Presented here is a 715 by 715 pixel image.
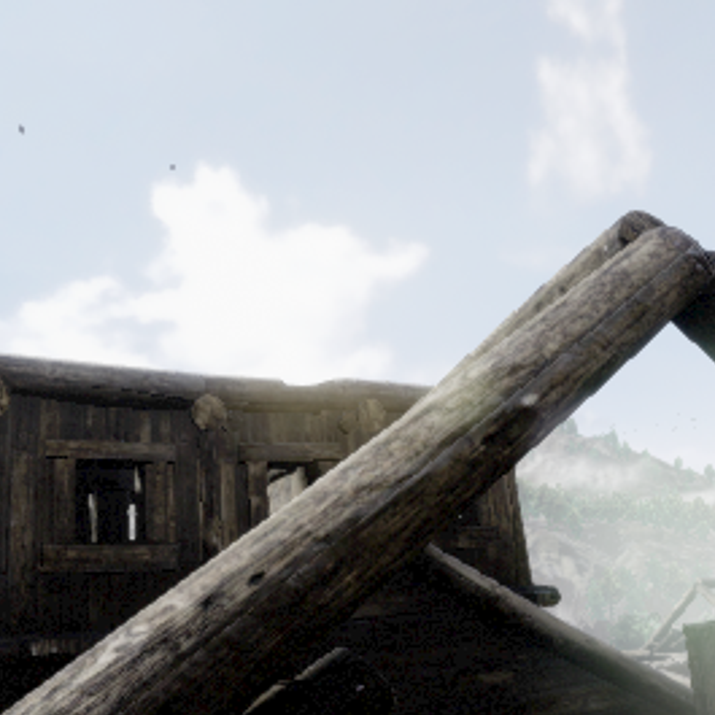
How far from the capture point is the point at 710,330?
4331mm

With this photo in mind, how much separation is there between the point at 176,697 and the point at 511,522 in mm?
10341

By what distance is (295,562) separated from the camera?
8.87 feet

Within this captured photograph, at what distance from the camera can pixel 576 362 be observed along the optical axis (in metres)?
3.52

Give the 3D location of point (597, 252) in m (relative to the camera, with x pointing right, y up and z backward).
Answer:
(1.34, 0.57, -4.62)

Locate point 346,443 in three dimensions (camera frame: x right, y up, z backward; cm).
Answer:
(-4, -116, -1147)

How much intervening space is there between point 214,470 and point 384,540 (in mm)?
7917

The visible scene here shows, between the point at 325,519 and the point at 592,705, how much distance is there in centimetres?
697

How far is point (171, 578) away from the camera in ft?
32.6

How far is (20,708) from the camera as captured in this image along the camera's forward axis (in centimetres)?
241

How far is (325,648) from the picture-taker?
766cm

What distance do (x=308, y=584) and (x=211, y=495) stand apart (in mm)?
7924

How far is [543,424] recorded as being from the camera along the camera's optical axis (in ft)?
11.1

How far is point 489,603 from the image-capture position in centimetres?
840

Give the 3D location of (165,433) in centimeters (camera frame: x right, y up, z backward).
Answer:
(-209, -91, -1051)

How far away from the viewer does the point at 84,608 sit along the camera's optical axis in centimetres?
944

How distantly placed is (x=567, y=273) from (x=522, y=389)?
5.83 feet
